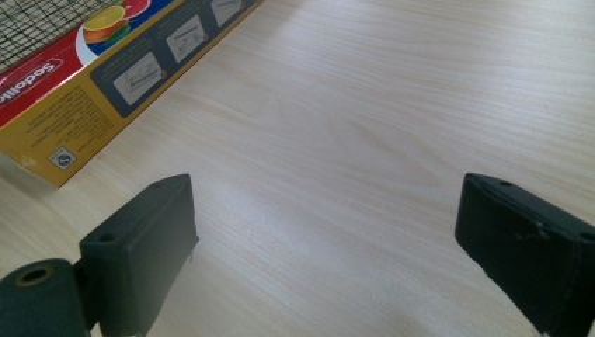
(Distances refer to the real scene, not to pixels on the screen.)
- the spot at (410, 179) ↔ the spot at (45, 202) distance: 22.7 centimeters.
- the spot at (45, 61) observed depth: 19.2 centimeters.
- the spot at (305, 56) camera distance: 25.1 centimeters.
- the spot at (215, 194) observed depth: 18.4 centimeters.
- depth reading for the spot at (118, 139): 21.8 centimeters.
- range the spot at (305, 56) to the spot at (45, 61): 17.8 centimeters.
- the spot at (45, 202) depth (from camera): 19.3 centimeters.
